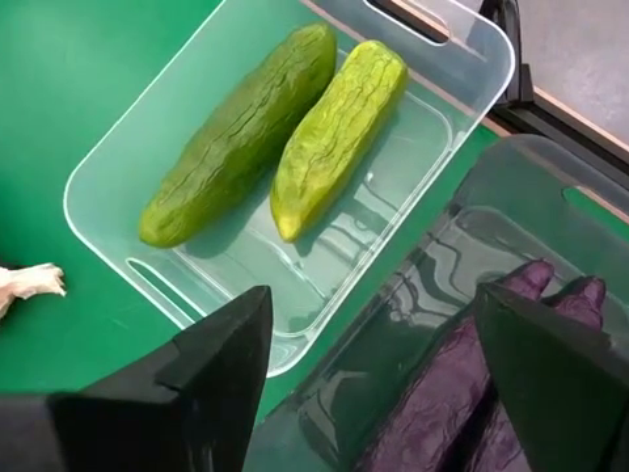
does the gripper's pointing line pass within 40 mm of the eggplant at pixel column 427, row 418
no

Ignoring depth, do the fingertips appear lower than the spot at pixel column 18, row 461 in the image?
No.

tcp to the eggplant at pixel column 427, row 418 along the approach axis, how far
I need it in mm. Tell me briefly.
59 mm from the fingertips.

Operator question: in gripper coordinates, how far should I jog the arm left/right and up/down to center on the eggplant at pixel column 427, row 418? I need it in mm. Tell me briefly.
It's 37 mm right and 95 mm down.

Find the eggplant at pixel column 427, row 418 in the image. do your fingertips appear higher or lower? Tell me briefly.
In the image, the fingertips appear higher than the eggplant at pixel column 427, row 418.

